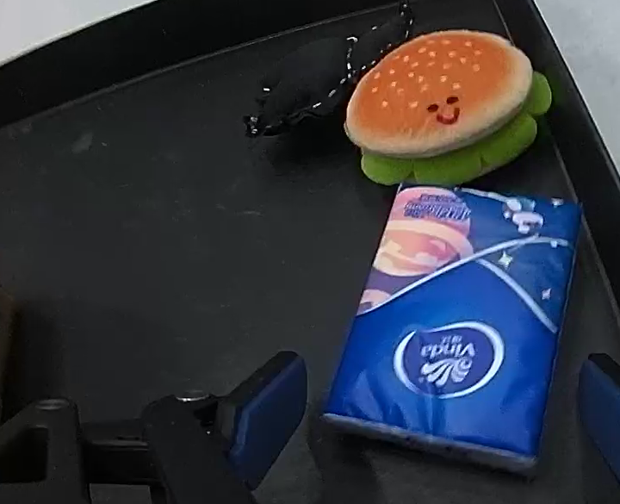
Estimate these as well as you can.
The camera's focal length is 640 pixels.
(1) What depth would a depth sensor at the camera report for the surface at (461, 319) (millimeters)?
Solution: The surface at (461, 319) sits about 142 mm away.
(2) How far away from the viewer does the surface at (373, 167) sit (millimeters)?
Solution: I'd estimate 184 mm.
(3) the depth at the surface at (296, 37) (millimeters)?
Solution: Somewhere near 252 mm.
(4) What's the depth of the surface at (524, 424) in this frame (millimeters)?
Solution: Approximately 126 mm.
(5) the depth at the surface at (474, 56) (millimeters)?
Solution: The surface at (474, 56) sits about 175 mm away.
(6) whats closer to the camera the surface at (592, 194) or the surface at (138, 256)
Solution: The surface at (592, 194) is in front.
